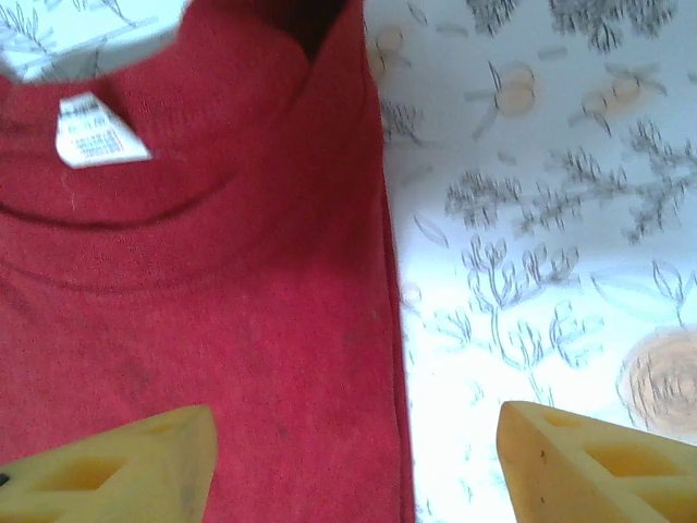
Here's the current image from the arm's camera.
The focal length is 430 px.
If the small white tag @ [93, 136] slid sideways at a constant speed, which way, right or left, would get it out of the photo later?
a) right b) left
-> a
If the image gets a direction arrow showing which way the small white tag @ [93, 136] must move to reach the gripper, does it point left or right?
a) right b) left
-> a
